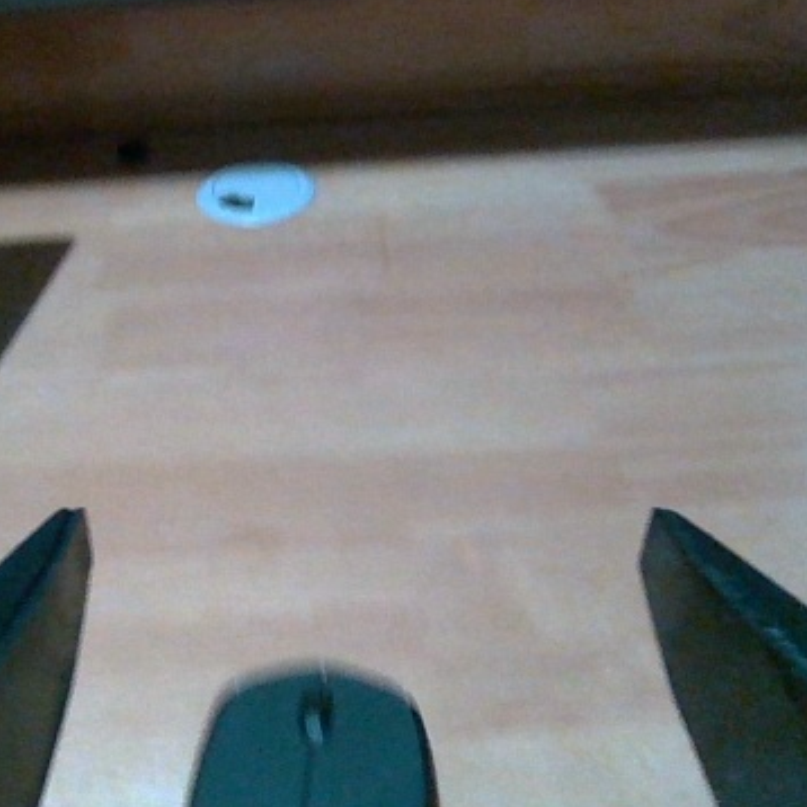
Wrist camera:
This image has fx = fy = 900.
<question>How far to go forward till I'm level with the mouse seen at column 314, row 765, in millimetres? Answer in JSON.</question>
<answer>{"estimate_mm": 61}</answer>
